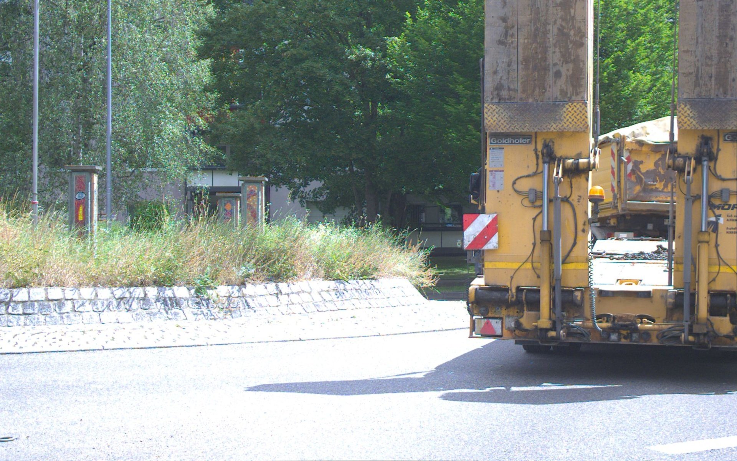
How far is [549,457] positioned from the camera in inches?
289

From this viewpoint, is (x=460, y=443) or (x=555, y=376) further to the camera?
(x=555, y=376)

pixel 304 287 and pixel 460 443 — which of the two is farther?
pixel 304 287

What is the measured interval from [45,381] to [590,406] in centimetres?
433

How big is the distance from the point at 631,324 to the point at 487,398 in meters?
1.37

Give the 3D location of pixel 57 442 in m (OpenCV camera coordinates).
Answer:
(-1.88, 1.31, 8.02)

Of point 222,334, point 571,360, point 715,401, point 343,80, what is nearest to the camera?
point 715,401

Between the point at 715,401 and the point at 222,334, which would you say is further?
the point at 222,334

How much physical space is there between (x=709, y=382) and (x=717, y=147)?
77.5 inches

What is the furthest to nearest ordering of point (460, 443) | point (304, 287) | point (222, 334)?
1. point (304, 287)
2. point (222, 334)
3. point (460, 443)

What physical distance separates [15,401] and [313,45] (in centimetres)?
2653

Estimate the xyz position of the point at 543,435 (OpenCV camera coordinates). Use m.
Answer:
(1.09, 1.27, 8.06)

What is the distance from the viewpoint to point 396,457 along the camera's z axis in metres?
7.44

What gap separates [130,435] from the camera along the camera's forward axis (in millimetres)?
8246

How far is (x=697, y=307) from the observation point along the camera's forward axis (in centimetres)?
990

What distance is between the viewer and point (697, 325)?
9.86 m

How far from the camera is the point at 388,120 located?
36.7m

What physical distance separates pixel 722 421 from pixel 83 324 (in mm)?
7774

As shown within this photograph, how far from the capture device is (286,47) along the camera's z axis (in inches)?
1393

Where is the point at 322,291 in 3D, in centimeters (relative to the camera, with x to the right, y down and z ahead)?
(-53, 80, 1619)

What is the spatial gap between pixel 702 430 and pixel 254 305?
26.2ft

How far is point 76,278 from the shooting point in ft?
48.5

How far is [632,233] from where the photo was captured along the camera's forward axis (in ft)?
64.4
